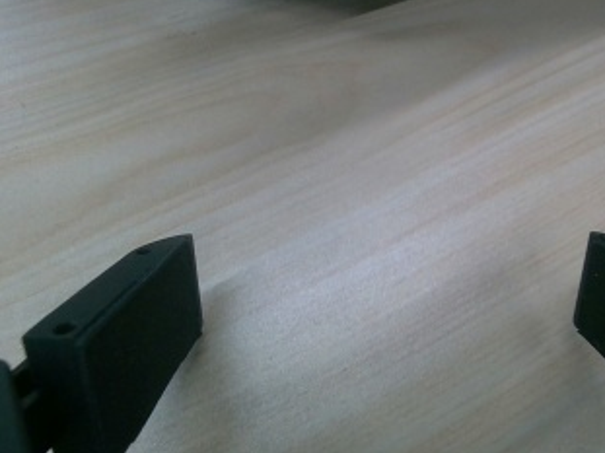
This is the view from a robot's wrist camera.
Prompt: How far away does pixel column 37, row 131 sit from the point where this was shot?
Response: 0.128 meters

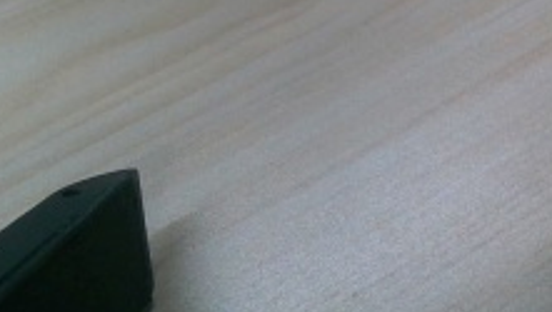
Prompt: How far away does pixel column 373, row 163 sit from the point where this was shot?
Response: 0.104 meters

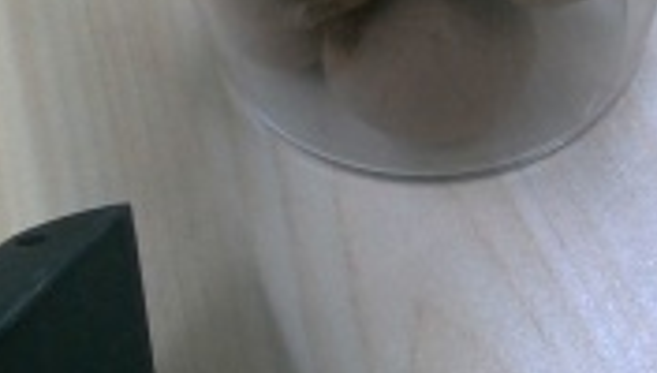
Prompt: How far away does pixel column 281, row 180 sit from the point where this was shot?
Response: 0.130 meters

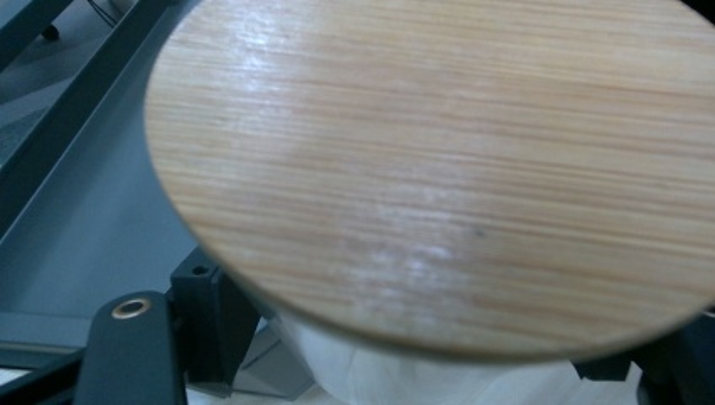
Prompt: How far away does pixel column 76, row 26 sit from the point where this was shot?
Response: 1.624 meters

